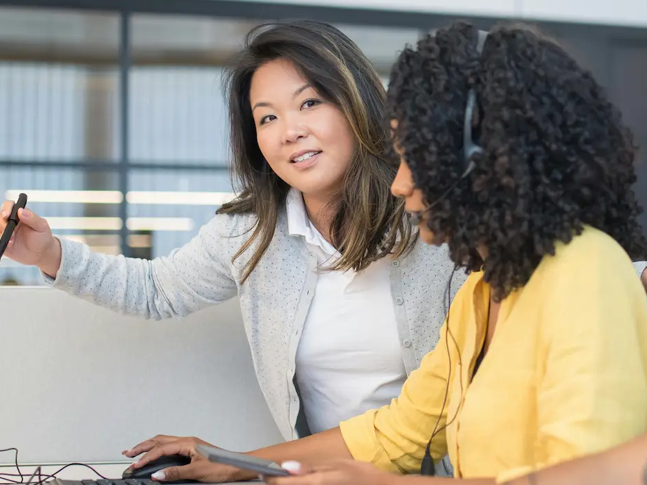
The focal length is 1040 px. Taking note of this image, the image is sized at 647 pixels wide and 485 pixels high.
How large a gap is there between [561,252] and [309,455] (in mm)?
559

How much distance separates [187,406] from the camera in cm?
197

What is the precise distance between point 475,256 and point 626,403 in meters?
0.34

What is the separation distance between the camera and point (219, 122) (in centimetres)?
465

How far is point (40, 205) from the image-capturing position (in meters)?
4.50

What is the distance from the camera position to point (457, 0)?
190 inches

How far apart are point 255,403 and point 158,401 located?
18 cm

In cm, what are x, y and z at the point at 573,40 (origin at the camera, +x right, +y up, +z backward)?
(121, 98, -495)

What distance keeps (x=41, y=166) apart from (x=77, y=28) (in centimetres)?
60

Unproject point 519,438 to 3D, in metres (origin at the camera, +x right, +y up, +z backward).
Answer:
(0.23, -0.23, -1.20)

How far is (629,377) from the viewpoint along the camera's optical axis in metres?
1.08

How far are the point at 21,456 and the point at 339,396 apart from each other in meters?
0.56

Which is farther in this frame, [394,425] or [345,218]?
[345,218]

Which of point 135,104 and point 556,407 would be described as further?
point 135,104

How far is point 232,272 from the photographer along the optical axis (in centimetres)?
205

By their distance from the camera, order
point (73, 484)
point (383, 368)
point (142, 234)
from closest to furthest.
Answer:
point (73, 484) < point (383, 368) < point (142, 234)

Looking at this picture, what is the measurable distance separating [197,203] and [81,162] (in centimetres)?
50

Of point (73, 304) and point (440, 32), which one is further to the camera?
point (73, 304)

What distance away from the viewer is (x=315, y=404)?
1.97 meters

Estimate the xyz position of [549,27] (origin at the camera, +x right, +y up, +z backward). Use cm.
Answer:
(109, 104, -493)

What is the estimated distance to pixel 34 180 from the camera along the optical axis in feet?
14.7

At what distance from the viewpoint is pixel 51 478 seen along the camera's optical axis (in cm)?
155

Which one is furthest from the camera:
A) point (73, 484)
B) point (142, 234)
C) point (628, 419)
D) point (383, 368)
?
point (142, 234)
